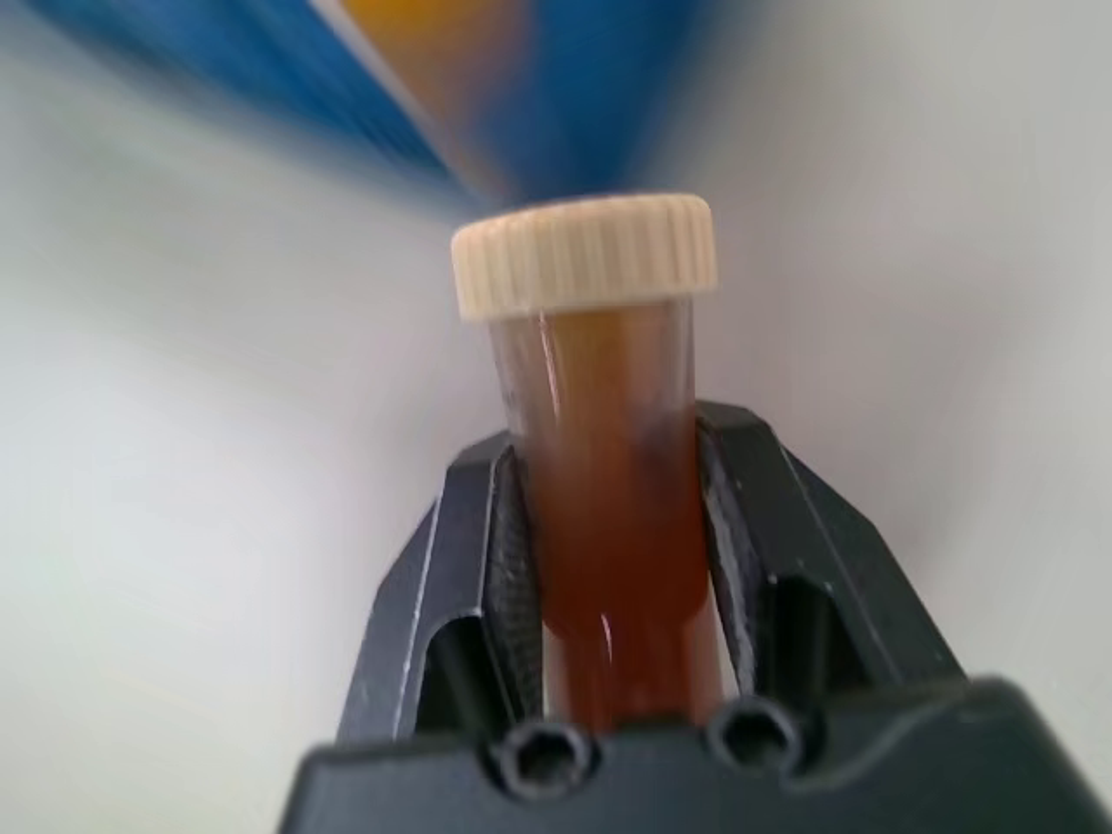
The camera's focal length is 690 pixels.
**need width of the cream cap
Report lengths in millimeters. Format: JSON**
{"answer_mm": 12}

**how long the cream cap in real life
Report lengths in millimeters. Format: JSON**
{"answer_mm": 31}

